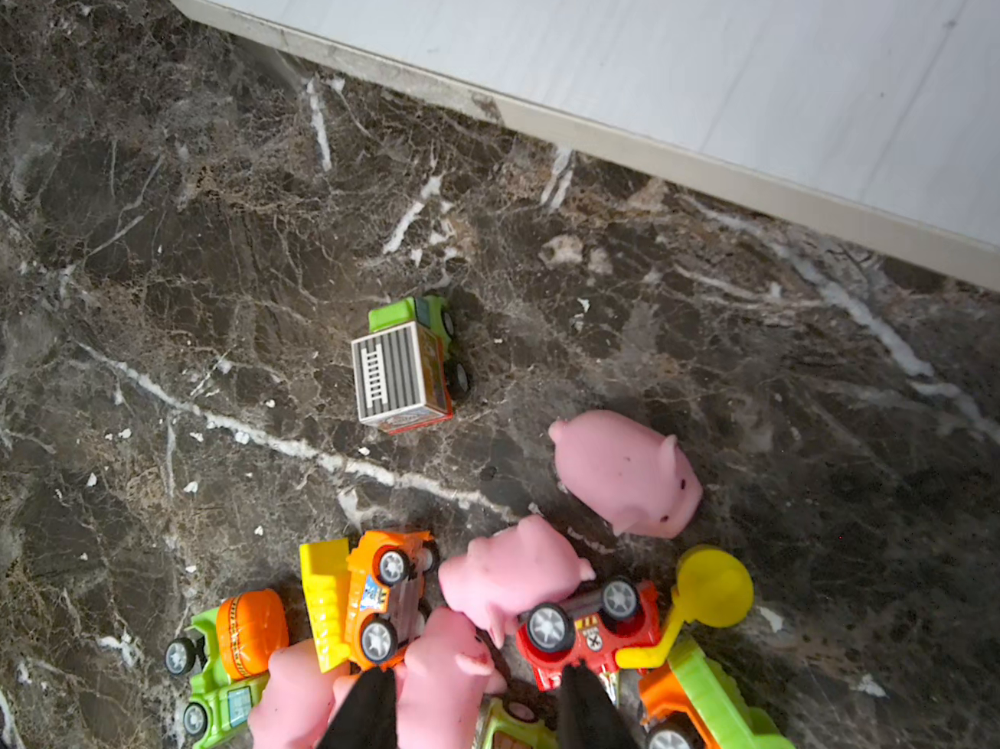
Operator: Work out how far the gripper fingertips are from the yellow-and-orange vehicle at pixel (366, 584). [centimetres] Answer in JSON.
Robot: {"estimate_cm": 9.4}
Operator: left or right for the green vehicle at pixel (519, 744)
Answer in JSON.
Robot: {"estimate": "right"}
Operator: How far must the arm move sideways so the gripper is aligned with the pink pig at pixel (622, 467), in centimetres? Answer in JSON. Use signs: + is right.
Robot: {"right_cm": 4.6}
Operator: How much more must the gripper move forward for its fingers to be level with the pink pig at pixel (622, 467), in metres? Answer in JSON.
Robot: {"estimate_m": 0.070}
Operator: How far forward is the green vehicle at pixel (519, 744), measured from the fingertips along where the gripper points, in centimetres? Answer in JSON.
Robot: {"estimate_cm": 3.6}
